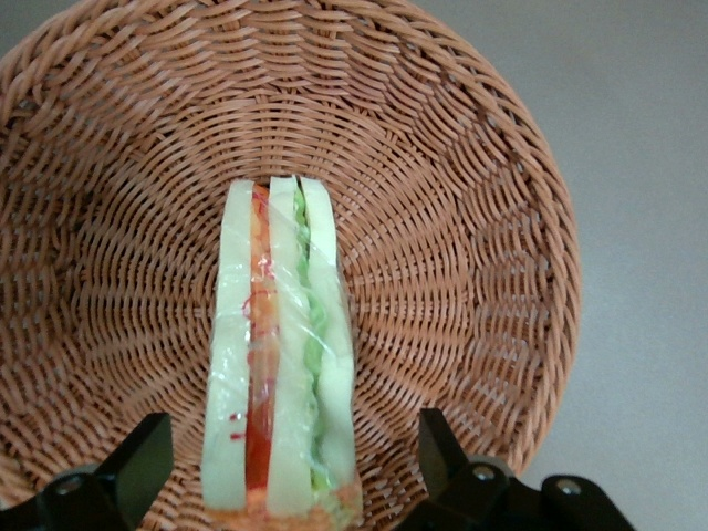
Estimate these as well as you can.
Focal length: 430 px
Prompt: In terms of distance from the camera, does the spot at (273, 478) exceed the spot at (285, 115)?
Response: no

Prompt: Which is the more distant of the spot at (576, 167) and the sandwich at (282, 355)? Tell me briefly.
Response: The spot at (576, 167), I'd say.

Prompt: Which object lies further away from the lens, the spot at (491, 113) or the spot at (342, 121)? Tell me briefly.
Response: Looks like the spot at (342, 121).

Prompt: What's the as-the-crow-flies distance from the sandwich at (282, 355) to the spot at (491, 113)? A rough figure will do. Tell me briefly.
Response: My estimate is 0.14 meters.

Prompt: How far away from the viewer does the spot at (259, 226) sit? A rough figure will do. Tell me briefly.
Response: I'd say 0.19 meters.

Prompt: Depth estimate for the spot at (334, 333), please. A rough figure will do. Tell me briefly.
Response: I'd estimate 0.16 meters.

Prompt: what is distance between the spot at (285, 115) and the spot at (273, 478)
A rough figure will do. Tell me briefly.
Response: approx 0.17 meters

